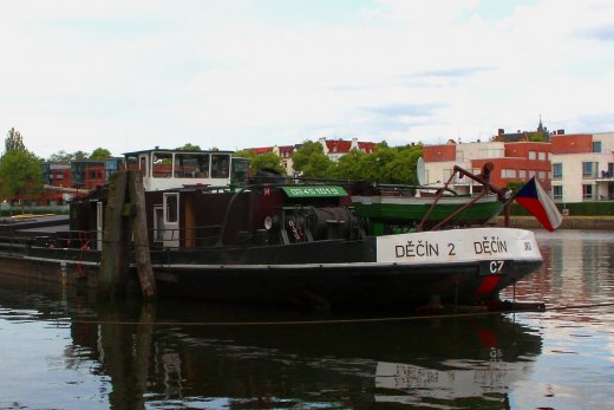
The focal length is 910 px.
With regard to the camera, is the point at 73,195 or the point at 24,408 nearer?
the point at 24,408

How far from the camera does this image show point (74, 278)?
1166 inches

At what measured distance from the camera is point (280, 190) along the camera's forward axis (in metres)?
23.6

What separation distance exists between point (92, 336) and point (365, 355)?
6422 millimetres

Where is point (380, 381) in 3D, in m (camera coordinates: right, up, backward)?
(1.15, -2.77, -14.54)

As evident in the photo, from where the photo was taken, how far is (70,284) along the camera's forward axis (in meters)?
29.3

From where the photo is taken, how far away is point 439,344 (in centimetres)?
1801

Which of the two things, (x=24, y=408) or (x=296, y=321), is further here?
(x=296, y=321)

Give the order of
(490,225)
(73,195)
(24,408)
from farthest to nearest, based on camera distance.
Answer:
(73,195) → (490,225) → (24,408)

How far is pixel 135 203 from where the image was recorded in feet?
82.9

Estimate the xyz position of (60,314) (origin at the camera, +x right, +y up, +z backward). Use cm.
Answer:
(-649, -290, -2362)

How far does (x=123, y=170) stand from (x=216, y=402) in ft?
44.7

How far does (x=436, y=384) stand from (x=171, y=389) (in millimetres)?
4104

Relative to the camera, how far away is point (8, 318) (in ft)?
75.8

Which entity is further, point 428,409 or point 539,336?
point 539,336

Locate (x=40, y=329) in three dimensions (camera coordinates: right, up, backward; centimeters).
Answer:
(-624, -291, -2096)

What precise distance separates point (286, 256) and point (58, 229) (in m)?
20.5

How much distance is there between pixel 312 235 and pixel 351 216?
1110 millimetres

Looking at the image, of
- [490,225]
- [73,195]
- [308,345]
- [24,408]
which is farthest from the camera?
[73,195]

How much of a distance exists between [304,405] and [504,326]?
8775 millimetres

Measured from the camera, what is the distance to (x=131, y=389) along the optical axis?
14.0 m

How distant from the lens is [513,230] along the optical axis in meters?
20.0

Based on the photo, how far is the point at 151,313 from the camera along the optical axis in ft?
75.3
